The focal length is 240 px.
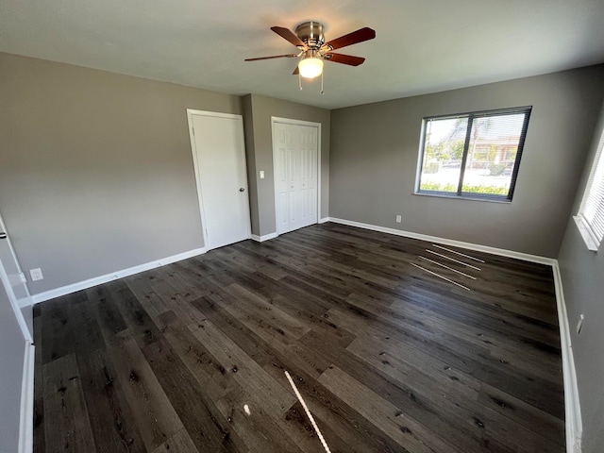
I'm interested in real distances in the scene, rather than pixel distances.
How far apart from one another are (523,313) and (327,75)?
3.29 metres

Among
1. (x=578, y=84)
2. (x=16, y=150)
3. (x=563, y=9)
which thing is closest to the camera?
(x=563, y=9)

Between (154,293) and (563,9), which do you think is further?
(154,293)

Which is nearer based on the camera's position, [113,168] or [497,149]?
[113,168]

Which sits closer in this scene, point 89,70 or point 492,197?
point 89,70

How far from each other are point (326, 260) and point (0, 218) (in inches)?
138

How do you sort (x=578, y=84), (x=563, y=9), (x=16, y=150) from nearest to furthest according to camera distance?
(x=563, y=9) → (x=16, y=150) → (x=578, y=84)

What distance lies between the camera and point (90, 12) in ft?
5.31

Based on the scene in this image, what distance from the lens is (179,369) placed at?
174cm

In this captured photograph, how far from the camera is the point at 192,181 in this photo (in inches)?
140

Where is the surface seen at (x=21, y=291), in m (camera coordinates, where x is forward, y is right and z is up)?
(2.21, -2.60, -0.60)

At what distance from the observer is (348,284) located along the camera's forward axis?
2857 millimetres

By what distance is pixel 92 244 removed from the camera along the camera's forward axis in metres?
2.84

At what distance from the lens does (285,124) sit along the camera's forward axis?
4.36 meters

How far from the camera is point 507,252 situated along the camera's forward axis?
11.5 ft

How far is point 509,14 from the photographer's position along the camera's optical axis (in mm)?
1685

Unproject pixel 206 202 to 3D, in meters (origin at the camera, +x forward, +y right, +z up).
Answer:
(3.79, -1.52, 0.38)

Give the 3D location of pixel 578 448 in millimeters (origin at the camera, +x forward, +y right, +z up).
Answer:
(1173, 1363, -1093)

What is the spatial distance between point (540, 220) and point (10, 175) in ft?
20.0

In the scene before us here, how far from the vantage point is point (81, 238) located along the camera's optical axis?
276cm

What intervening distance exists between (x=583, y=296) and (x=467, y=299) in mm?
894

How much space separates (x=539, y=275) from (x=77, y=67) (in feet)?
19.0

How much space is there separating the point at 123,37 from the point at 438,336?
361cm
